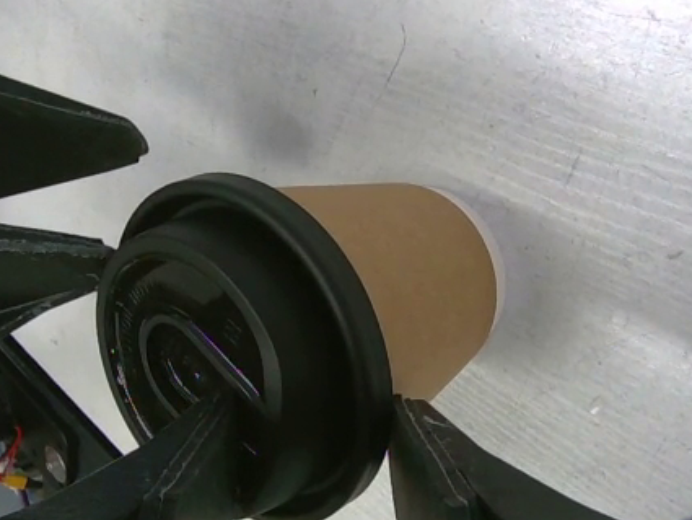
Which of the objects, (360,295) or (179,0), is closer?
(360,295)

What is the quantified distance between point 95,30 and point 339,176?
16.9 centimetres

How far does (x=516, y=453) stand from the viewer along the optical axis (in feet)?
0.708

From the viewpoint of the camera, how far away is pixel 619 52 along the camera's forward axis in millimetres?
172

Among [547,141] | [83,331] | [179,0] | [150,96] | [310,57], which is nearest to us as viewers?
[547,141]

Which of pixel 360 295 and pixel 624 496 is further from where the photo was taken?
pixel 624 496

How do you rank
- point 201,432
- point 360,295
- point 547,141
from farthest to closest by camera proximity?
1. point 547,141
2. point 360,295
3. point 201,432

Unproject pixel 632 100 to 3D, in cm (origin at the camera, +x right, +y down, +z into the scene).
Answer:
(7.4, -4.1, 17.2)

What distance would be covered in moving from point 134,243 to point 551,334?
0.417 ft

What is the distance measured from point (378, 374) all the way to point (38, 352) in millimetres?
407

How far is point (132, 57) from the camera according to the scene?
30.6 centimetres

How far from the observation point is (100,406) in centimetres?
41.5

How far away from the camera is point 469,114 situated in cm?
20.2

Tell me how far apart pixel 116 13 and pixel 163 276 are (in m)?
0.212

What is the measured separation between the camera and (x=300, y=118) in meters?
0.246

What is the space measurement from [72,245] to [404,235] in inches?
3.30

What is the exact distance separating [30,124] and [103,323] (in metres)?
0.063

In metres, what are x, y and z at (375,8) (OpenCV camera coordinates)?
(0.009, -0.082, 0.216)

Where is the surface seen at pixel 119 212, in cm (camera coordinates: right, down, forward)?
(-12.2, -2.5, 34.3)

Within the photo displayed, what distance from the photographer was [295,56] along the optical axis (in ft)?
0.792

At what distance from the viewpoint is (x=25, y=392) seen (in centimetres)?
47.4

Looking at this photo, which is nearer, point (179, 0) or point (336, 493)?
point (336, 493)

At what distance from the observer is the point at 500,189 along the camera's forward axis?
0.658 ft
